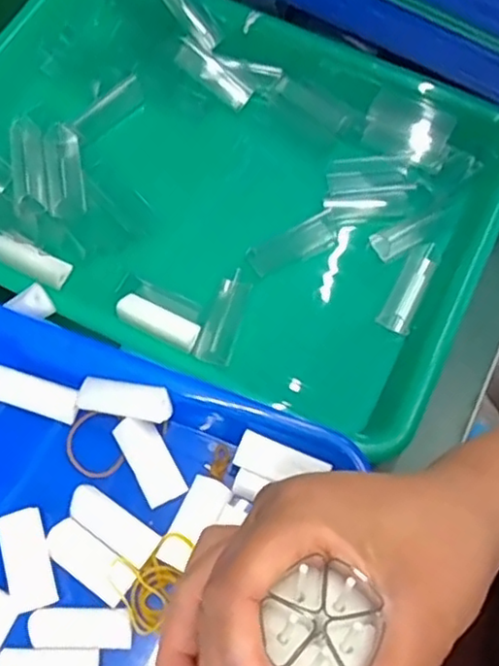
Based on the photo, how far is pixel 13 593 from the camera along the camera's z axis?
285mm

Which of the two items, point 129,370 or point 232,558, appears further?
point 129,370

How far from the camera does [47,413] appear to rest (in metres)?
0.326

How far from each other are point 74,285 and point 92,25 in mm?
206

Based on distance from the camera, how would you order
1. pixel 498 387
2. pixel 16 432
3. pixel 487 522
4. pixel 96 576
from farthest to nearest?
pixel 498 387 → pixel 16 432 → pixel 96 576 → pixel 487 522

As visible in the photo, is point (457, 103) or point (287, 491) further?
point (457, 103)

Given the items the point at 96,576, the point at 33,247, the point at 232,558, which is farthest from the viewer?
the point at 33,247

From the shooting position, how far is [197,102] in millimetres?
429

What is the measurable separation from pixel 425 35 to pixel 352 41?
0.055 m

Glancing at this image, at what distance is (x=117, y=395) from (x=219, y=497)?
7.1 centimetres

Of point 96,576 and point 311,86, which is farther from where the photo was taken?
point 311,86

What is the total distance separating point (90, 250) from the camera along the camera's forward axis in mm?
371

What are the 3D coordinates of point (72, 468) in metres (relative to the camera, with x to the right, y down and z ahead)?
(-0.090, 0.069, 0.317)

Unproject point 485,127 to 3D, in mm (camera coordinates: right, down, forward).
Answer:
(148, -128, 422)

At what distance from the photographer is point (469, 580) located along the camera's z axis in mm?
198

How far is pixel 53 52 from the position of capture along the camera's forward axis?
438mm

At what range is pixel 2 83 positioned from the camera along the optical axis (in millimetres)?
425

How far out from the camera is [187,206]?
1.328 ft

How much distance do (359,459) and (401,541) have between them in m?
0.108

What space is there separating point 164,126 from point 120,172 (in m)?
0.052

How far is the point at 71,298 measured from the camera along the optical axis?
1.127 ft

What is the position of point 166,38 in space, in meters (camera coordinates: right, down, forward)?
(-0.057, -0.198, 0.445)

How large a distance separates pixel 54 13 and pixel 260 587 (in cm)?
40.8
